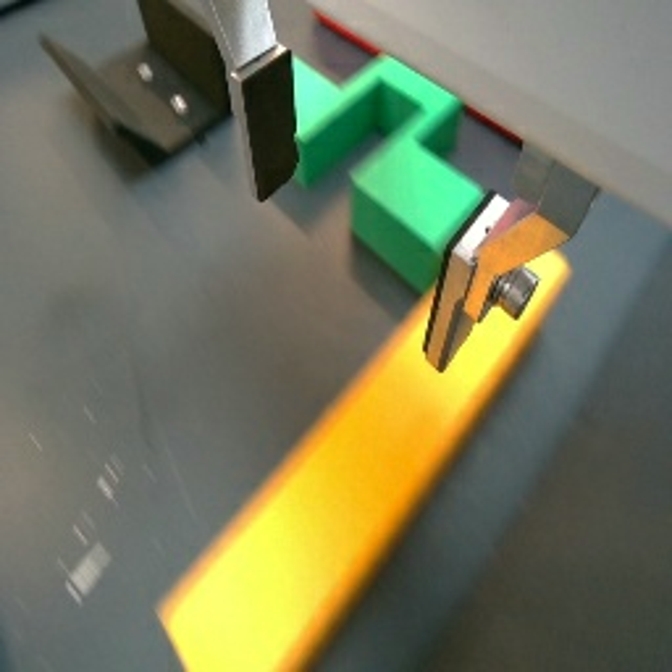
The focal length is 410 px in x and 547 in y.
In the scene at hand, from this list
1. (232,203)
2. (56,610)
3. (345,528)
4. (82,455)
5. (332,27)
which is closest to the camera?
(345,528)

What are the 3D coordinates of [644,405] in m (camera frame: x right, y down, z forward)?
(0.131, 0.022, 0.168)

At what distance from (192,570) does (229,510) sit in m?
0.023

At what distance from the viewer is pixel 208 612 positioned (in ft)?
0.435

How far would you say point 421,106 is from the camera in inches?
10.38

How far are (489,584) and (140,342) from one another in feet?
0.627

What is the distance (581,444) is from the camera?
173 mm

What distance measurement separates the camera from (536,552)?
0.498 feet

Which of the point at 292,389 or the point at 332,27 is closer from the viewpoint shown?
the point at 292,389

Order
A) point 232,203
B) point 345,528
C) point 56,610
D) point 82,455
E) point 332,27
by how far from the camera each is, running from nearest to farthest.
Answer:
point 345,528, point 56,610, point 82,455, point 232,203, point 332,27

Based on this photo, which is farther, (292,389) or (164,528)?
(292,389)

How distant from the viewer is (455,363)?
17.0 centimetres

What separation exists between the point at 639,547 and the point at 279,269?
7.49 inches

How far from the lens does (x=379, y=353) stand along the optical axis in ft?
0.712

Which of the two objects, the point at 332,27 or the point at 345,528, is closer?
the point at 345,528

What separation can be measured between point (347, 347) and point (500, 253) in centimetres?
12.3

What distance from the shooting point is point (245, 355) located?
0.716ft

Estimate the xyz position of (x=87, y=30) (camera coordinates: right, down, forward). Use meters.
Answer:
(-0.225, -0.215, 0.380)

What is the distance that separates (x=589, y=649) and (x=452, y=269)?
3.73 inches

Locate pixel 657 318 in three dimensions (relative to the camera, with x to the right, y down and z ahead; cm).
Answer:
(16.3, -0.6, 20.1)

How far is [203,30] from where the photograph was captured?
0.910 ft

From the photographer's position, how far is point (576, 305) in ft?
0.744

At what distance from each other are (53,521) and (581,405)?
0.806 feet
